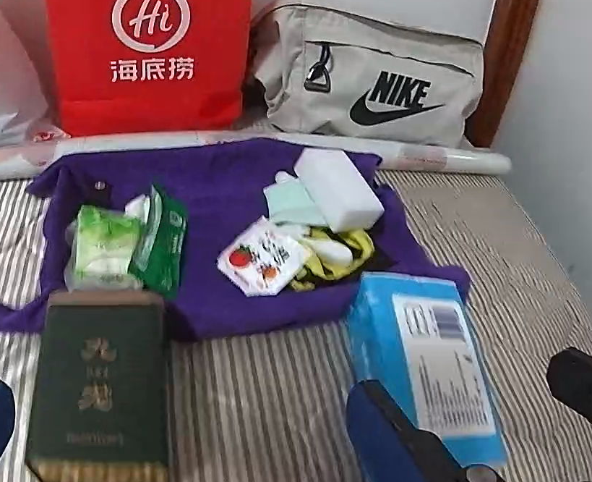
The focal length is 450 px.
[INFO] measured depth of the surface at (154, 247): 34.7 cm
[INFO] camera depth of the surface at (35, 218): 38.6 cm
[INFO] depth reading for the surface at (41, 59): 44.6 cm
